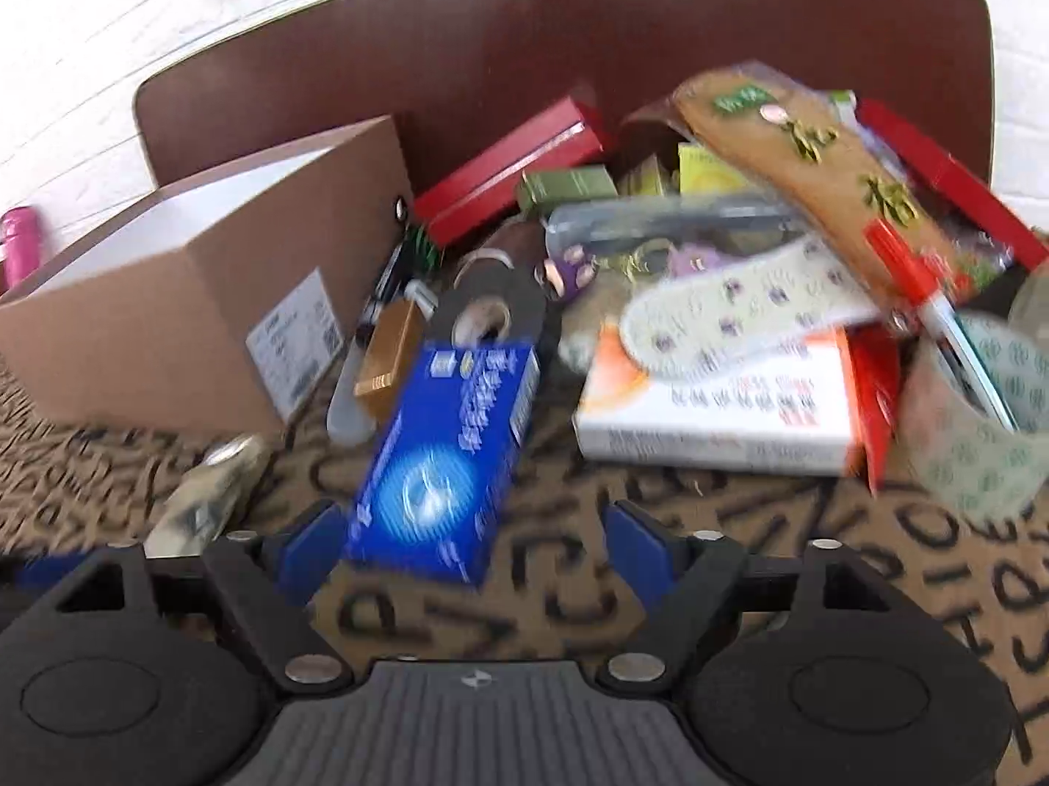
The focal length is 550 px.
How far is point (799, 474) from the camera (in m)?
0.195
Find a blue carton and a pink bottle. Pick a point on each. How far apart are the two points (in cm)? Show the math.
Blue carton: pixel (438, 476), depth ≈ 20.9 cm
Pink bottle: pixel (18, 231), depth ≈ 58.5 cm
Gap in the image plane ≈ 71.6 cm
Depth gap = 58.5 − 20.9 = 37.6 cm
Distance = √(gap in the image plane² + depth gap²) = √(71.6² + 37.6²) = 80.9 cm
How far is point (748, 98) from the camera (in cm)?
27.1
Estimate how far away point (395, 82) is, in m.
0.415
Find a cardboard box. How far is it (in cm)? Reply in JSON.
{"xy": [202, 310], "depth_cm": 23.8}
